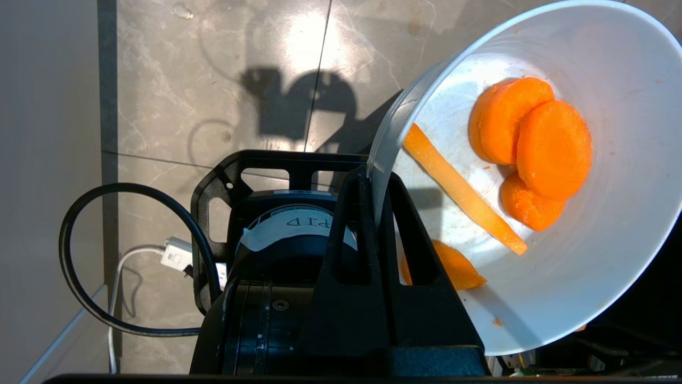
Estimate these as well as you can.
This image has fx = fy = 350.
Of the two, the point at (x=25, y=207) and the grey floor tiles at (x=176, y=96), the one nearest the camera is the point at (x=25, y=207).
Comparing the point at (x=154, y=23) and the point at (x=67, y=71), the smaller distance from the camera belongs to the point at (x=67, y=71).
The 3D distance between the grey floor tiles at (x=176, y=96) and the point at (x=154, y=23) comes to 123 mm.
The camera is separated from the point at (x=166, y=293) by 796 mm.
